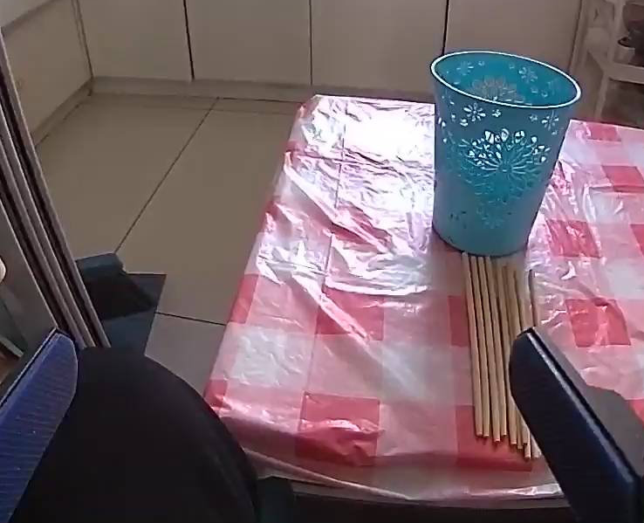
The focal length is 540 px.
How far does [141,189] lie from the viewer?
127.0 cm

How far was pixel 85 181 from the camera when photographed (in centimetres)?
129.4

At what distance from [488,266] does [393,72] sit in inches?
43.00

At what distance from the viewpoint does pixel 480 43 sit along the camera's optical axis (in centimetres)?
131.9

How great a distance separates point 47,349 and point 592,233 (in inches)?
21.27

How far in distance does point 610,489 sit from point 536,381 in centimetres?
3.3

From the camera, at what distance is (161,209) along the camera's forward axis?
121.7cm

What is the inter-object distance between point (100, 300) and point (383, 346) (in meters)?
0.538

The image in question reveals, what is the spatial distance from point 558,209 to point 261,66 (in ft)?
3.806

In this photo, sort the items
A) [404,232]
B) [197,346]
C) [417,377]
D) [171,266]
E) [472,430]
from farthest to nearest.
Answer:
1. [171,266]
2. [197,346]
3. [404,232]
4. [417,377]
5. [472,430]

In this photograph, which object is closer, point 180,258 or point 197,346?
point 197,346

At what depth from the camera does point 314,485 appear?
0.352 m

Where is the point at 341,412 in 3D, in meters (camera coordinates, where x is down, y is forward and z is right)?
(0.108, 0.372, 0.015)

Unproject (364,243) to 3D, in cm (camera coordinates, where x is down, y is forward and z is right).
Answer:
(-1.7, 50.7, 4.0)

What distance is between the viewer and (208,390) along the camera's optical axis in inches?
14.94

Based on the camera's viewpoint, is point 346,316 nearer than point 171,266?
Yes

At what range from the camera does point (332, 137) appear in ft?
2.098

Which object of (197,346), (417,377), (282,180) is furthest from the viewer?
(197,346)

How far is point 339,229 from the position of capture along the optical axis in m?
0.522

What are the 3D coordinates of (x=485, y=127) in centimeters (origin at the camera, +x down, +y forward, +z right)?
(-10.3, 40.1, 13.0)

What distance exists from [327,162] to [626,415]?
539 millimetres

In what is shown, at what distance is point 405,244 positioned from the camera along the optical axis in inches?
19.95

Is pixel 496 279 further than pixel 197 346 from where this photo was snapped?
No
